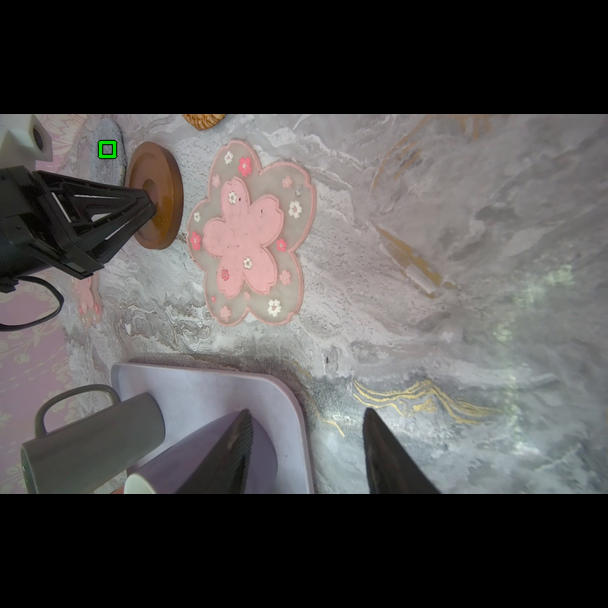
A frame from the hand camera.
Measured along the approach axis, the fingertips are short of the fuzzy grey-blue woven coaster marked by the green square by 11.5 inches.
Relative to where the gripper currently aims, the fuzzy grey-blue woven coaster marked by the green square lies 10.7 inches left and 5.0 inches up.
